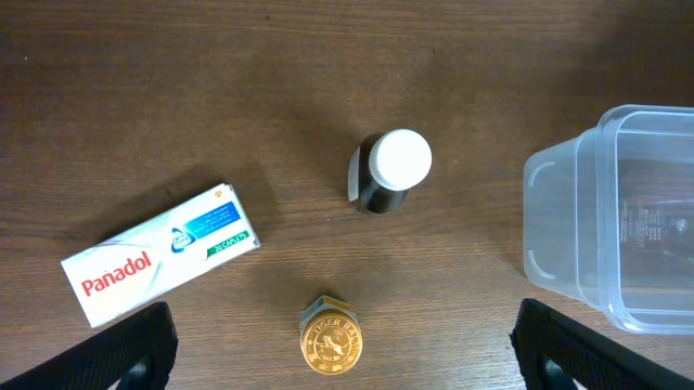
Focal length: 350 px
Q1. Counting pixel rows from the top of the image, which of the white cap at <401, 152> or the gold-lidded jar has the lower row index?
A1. The white cap.

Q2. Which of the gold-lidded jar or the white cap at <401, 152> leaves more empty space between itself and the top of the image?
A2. The gold-lidded jar.

